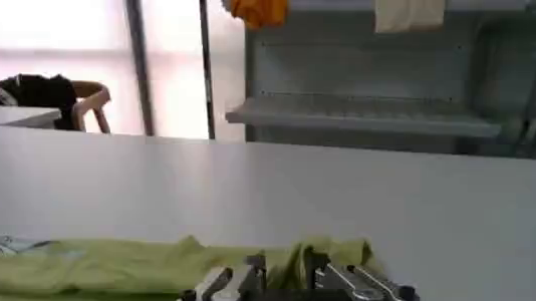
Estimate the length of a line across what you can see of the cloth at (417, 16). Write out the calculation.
Actual span ≈ 18.8 cm
Opposite edges: (375, 16), (443, 16)
Span in the image = 443 - 375 = 68 px
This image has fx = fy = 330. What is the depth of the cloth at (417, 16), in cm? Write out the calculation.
Depth = focal length · actual span / span in the image = 330 · 18.8 / 68 = 91.2 cm
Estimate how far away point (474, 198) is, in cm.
42.0
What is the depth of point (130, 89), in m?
1.898
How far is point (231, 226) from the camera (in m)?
0.356
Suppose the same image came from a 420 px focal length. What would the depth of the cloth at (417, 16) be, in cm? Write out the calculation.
Depth = focal length · actual span / span in the image = 420 · 18.8 / 68 = 116.1 cm
